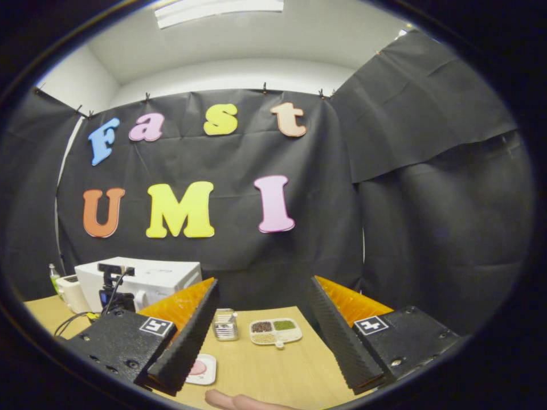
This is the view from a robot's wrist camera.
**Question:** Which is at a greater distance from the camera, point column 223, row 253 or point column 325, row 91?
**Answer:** point column 325, row 91

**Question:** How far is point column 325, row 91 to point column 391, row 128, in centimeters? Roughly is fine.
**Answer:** 87 cm

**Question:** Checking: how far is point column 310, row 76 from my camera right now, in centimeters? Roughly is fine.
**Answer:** 123 cm

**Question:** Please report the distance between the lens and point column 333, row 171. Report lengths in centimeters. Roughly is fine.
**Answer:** 98 cm

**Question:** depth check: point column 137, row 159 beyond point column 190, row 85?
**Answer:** nope

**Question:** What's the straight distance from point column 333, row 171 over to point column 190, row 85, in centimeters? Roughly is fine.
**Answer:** 129 cm

